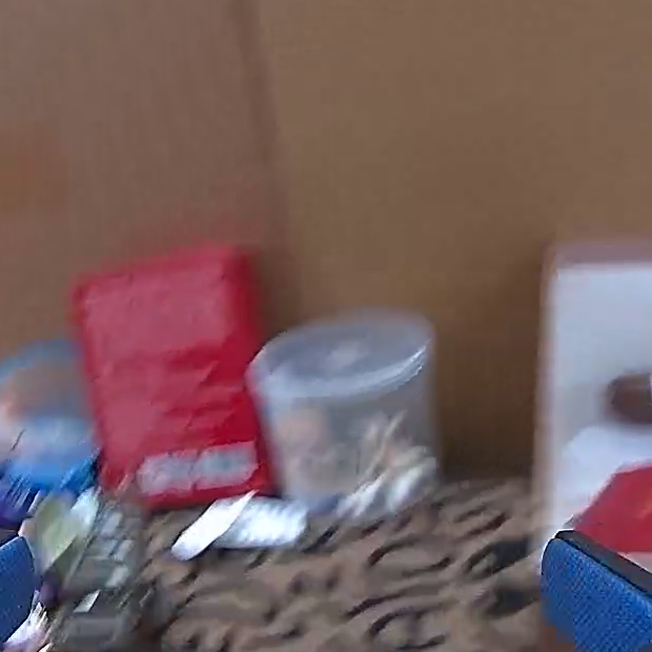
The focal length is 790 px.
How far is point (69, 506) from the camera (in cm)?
41.4
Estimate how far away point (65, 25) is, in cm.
42.7
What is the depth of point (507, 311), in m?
0.42
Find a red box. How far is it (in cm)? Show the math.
Location: (167, 333)
Edges: (156, 259), (201, 501)
Size in pixels = √((201 − 156)² + (501 − 259)²) = 246 px
Actual size ≈ 13.7 cm
Distance from the camera = focal length × actual size / size in pixels = 790 × 13.7 / 246 = 44.0 cm
